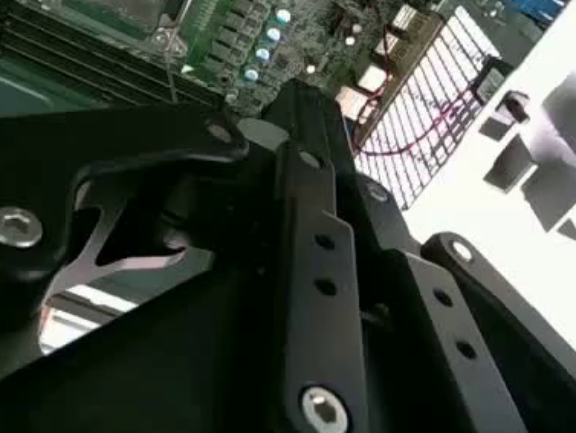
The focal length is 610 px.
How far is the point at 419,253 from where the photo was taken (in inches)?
4.80

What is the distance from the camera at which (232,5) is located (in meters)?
0.335

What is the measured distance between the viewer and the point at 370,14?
339mm

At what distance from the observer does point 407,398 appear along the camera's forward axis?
3.41 inches

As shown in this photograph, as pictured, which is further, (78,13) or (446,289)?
(78,13)

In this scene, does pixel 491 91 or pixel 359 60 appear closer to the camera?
pixel 491 91

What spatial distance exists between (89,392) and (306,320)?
28mm

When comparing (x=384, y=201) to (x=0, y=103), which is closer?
(x=384, y=201)

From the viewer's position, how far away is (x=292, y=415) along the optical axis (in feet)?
0.212

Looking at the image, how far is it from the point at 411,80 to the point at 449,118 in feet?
0.271

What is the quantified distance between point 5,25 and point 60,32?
0.032m

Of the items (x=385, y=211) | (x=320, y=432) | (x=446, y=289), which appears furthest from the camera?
(x=385, y=211)

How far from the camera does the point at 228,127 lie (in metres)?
0.119

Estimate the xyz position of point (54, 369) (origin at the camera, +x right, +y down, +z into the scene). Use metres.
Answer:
(-0.025, 0.016, 0.066)

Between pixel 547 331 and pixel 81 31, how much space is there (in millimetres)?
315

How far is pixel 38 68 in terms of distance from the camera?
35.6 cm

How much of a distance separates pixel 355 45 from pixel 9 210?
0.302m

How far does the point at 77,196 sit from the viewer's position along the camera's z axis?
0.293 ft

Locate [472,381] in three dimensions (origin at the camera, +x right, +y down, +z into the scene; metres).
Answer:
(0.024, 0.022, 0.084)

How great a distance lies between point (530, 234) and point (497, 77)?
0.911 feet

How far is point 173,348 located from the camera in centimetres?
7.5

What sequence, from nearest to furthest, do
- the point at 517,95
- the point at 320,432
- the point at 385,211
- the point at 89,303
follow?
the point at 320,432 → the point at 385,211 → the point at 517,95 → the point at 89,303

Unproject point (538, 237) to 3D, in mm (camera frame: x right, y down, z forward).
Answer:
(188, 15, 466)
